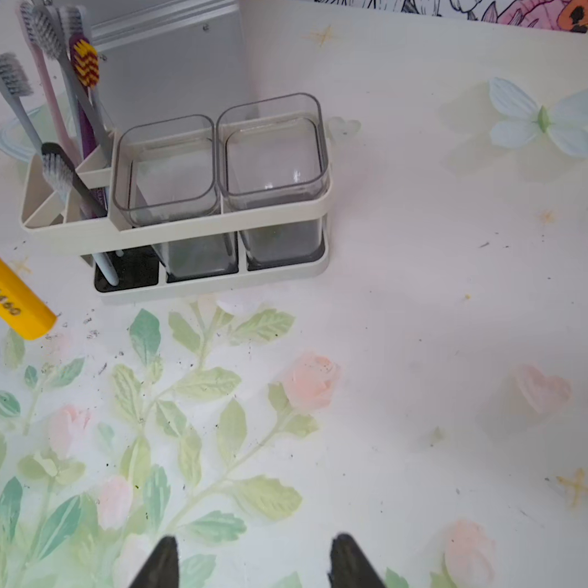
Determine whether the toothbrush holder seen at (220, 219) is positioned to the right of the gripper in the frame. no
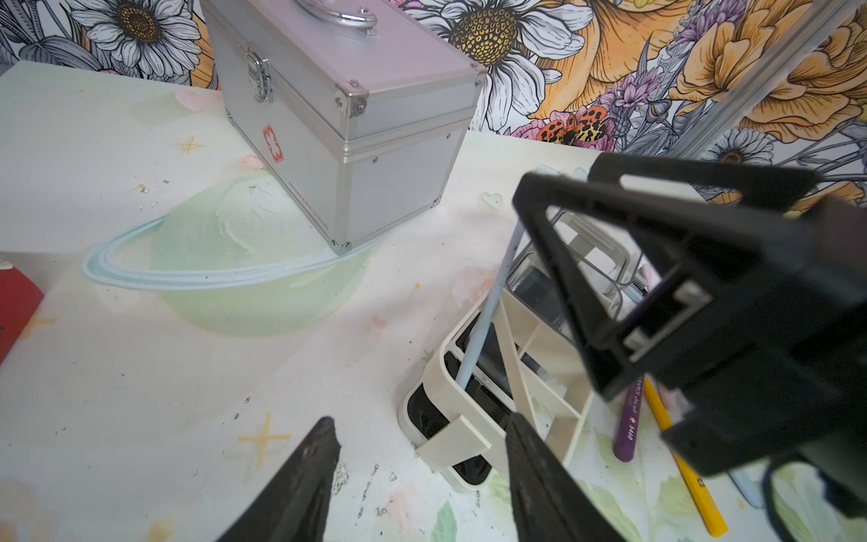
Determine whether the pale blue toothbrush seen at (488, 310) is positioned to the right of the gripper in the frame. yes
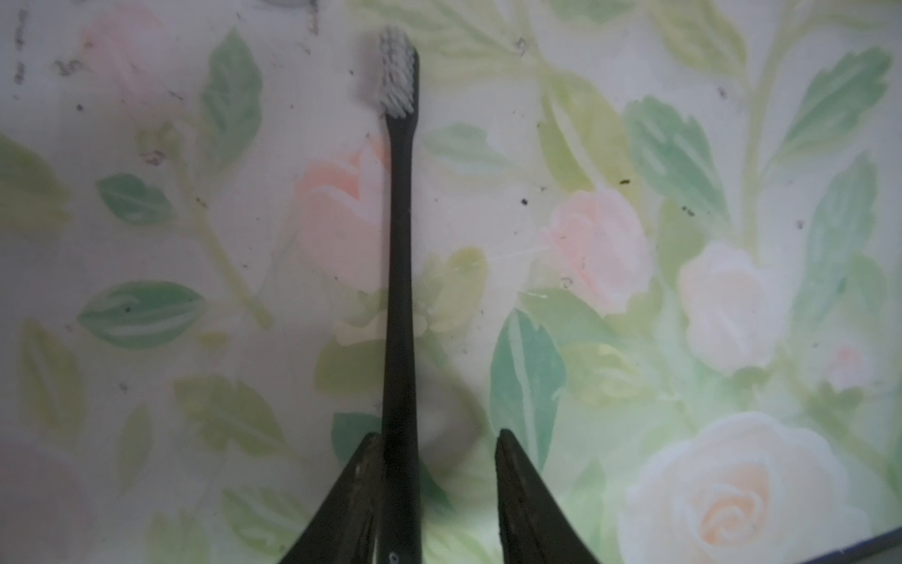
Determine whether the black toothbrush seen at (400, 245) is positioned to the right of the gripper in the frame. no
